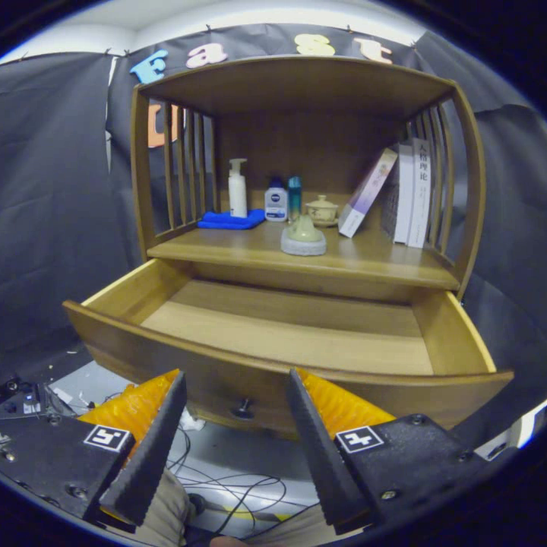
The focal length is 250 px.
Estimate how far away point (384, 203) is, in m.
0.53
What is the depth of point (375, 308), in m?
0.43
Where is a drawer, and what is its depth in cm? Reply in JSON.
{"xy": [281, 342], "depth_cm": 36.2}
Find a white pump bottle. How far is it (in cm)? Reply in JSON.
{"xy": [238, 188], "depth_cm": 60.7}
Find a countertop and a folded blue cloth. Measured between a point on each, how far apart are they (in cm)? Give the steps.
Countertop: pixel (357, 262), depth ~ 35.1 cm
Folded blue cloth: pixel (229, 221), depth ~ 58.6 cm
Gap in the image plane ~ 24.6 cm
Depth gap = 58.6 - 35.1 = 23.5 cm
Total distance = sqrt(gap in the image plane**2 + depth gap**2) = sqrt(24.6**2 + 23.5**2) = 34.0 cm
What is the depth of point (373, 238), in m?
0.49
